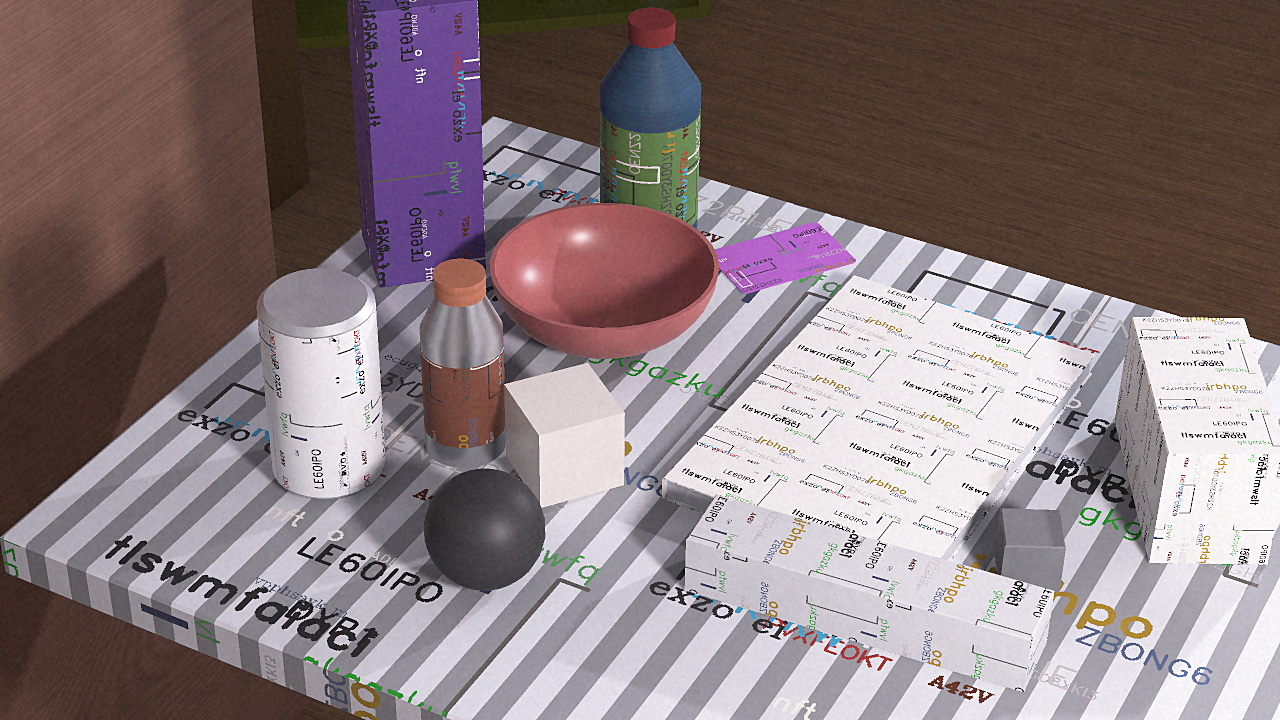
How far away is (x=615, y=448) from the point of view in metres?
1.42

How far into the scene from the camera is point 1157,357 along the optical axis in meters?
1.41

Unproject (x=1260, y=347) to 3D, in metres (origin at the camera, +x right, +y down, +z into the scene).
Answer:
(0.392, -0.008, 1.558)

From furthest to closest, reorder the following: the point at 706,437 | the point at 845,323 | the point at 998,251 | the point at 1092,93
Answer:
the point at 1092,93 > the point at 998,251 > the point at 845,323 > the point at 706,437

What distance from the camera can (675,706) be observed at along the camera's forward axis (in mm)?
1291

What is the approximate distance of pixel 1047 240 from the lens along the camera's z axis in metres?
2.91

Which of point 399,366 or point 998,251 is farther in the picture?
point 998,251

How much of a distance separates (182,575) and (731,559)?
0.31m

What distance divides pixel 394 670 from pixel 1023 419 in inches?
16.24

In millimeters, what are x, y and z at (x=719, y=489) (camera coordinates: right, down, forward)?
(45, 74, 1412)

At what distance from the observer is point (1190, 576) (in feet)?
4.53

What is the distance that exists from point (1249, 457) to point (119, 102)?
839 millimetres

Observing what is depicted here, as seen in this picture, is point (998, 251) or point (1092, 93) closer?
point (998, 251)

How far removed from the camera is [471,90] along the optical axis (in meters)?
1.53

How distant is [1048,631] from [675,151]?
0.43 meters

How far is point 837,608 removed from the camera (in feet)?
4.34

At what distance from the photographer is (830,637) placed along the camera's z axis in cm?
133.5
